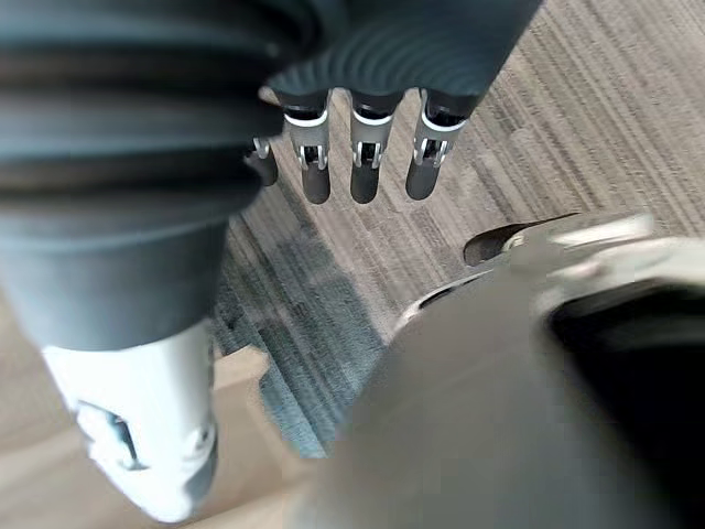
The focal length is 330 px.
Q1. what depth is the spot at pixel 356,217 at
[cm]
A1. 60.4 centimetres.

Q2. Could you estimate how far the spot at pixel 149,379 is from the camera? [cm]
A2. 6.6 centimetres.

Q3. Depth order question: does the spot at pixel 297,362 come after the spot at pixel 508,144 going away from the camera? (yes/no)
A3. Yes.

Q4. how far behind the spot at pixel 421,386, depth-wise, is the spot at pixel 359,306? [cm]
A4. 51.0 centimetres.

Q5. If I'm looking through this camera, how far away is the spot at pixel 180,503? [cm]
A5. 8.7 centimetres.

